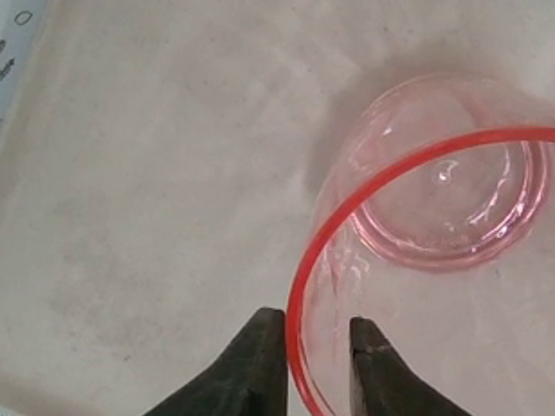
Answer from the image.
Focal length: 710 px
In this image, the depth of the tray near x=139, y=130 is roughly 21.8 cm.
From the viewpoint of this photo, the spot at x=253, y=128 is 21.4 cm away.
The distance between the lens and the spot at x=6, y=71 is 21.6 cm.
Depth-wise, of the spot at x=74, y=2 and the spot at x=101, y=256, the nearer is the spot at x=74, y=2.
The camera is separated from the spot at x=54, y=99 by 21.5 cm.
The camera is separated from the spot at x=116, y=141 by 22.0 cm.
